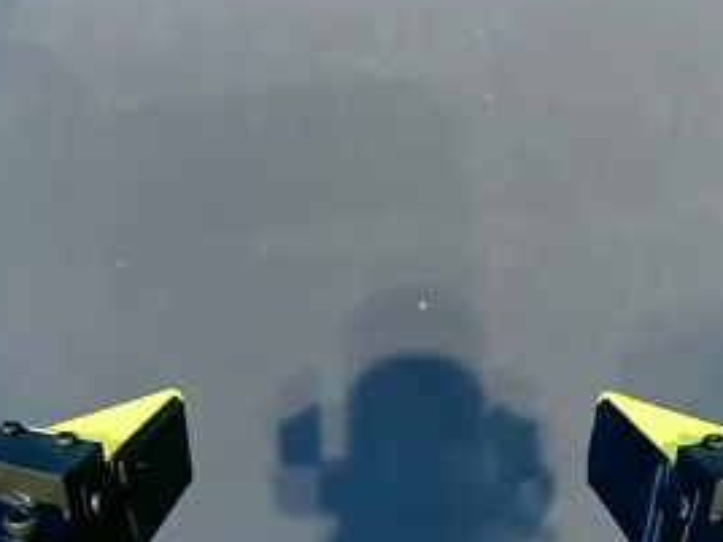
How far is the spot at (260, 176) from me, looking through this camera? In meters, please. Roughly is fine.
roughly 0.30 meters
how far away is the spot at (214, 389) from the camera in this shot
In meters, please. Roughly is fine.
roughly 0.29 meters
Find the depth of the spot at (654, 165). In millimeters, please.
roughly 276 millimeters
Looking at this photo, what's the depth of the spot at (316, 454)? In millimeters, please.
roughly 277 millimeters
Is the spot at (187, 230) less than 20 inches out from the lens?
yes
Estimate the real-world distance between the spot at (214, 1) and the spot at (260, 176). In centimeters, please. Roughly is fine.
roughly 12 centimeters
